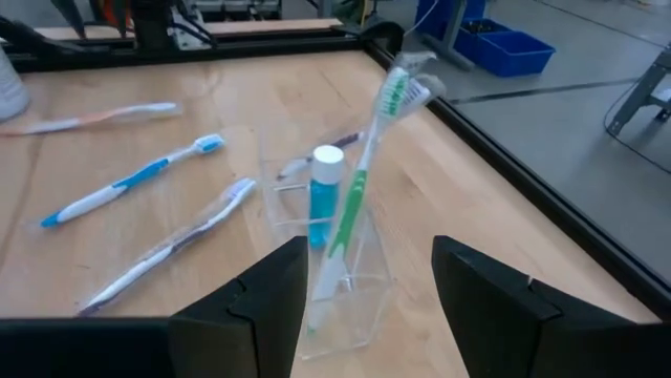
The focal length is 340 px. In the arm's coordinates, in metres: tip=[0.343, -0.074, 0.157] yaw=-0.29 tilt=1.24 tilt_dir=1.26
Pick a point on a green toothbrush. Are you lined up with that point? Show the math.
Green toothbrush: at (361, 180)
Going straight down, the gripper lands: below the image
Gap right in the image ≈ 0.007 m
Gap up in the image ≈ 0.095 m
Image right, in the arm's axes = (cos(yaw), sin(yaw)) = (cos(-0.29), sin(-0.29)) = (0.958, -0.286)
Image up, in the arm's axes = (-sin(yaw), cos(yaw)) = (0.286, 0.958)
Move = gap right * image right + gap up * image up = 0.007 * (0.958, -0.286) + 0.095 * (0.286, 0.958) = (0.034, 0.089) m
Goal = tip + move = (0.343, -0.074) + (0.034, 0.089) = (0.377, 0.015) m
Length of the move = sqrt(0.034^2 + 0.089^2) = 0.095 m
Lined up (within 0.02 m)? 0.095 >= 0.02, so no
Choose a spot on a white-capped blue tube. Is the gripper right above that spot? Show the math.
White-capped blue tube: at (326, 194)
Going straight down, the gripper lands: below the image
Gap right in the image ≈ -0.014 m
Gap up in the image ≈ 0.120 m
Image right, in the arm's axes = (cos(yaw), sin(yaw)) = (cos(-0.29), sin(-0.29)) = (0.958, -0.286)
Image up, in the arm's axes = (-sin(yaw), cos(yaw)) = (0.286, 0.958)
Move = gap right * image right + gap up * image up = -0.014 * (0.958, -0.286) + 0.120 * (0.286, 0.958) = (0.021, 0.119) m
Goal = tip + move = (0.343, -0.074) + (0.021, 0.119) = (0.364, 0.045) m
Length of the move = sqrt(0.021^2 + 0.119^2) = 0.121 m
Lined up (within 0.02 m)? 0.121 >= 0.02, so no
